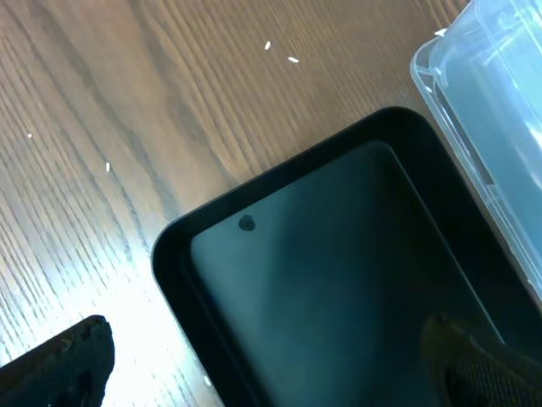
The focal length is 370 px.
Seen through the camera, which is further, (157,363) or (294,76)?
(294,76)

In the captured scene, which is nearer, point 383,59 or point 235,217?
point 235,217

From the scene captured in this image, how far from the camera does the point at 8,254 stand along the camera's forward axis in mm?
241

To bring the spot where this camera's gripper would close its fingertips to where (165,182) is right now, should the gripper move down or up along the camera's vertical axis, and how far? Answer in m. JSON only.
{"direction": "up", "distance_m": 0.049}

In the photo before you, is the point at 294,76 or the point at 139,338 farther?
the point at 294,76

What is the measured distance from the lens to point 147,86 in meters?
0.260

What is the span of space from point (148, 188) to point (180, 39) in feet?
0.365

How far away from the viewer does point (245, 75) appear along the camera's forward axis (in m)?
0.266

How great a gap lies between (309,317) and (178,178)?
131 mm

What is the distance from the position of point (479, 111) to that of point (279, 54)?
15.3 cm

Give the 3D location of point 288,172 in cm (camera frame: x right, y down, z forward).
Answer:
(1.1, -2.0, 23.6)

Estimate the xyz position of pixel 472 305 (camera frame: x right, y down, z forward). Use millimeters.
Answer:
(142, 72, 259)

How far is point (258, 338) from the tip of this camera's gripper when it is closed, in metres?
0.161

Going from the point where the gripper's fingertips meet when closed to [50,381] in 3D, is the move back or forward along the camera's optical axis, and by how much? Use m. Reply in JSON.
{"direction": "back", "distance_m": 0.023}

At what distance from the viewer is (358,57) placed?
0.899 feet

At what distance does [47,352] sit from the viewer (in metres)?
0.073

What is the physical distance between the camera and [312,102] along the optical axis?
0.268 m

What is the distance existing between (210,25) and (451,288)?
0.841 feet

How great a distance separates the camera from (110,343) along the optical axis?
3.83 inches

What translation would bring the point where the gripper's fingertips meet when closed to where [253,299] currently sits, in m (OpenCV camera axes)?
(-0.010, 0.031, 0.153)

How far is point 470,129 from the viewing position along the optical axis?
0.886 feet

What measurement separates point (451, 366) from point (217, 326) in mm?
189

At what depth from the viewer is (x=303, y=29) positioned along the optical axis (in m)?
0.273

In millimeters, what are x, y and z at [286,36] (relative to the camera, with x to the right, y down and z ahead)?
(11, -123, 271)

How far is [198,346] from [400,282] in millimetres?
143
